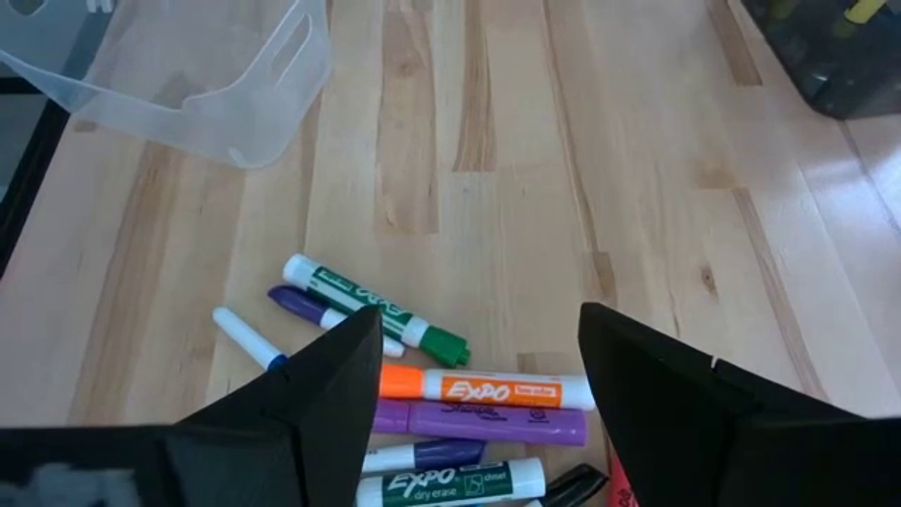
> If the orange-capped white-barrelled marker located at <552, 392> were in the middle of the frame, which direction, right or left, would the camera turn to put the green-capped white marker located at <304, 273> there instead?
left
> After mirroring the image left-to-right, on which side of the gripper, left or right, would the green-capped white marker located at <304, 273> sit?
right
